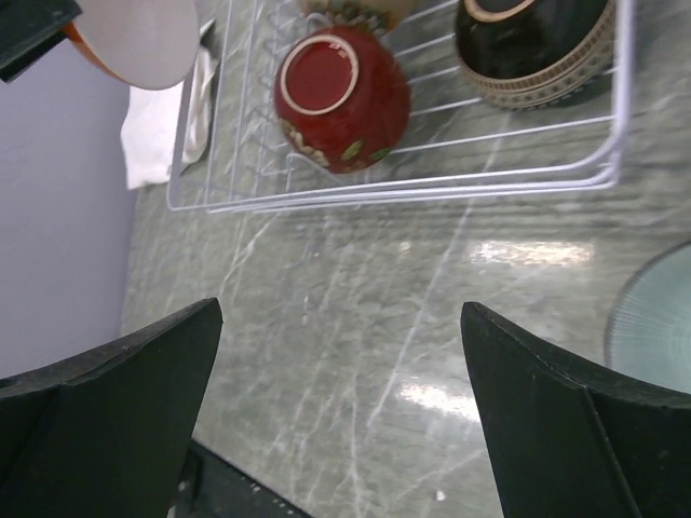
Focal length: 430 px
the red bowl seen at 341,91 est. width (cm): 10.5
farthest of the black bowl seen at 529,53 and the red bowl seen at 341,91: red bowl
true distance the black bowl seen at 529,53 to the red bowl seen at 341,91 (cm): 12.4
